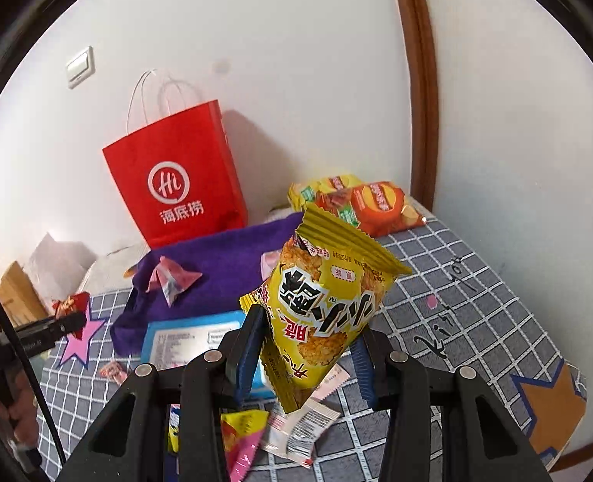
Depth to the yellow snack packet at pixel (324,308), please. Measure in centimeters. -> 7.3cm
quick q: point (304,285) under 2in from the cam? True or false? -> False
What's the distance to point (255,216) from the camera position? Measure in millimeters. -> 544mm
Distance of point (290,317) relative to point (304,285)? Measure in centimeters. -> 1.4cm
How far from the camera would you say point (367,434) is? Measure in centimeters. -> 16.5cm
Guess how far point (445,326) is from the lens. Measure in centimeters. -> 24.0cm
